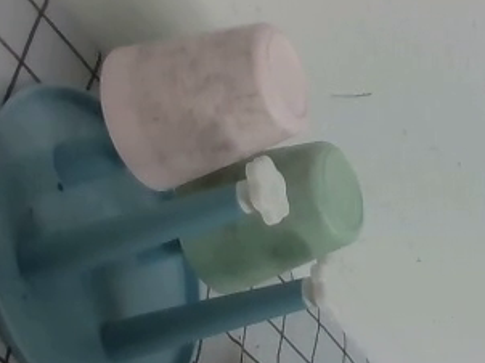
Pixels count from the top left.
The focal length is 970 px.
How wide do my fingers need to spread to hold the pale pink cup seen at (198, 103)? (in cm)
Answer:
6.7
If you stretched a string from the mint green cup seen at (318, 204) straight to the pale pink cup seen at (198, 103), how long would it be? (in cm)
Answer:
8.2
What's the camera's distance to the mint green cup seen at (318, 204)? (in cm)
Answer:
51.5
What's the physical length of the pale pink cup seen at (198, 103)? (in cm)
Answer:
10.3
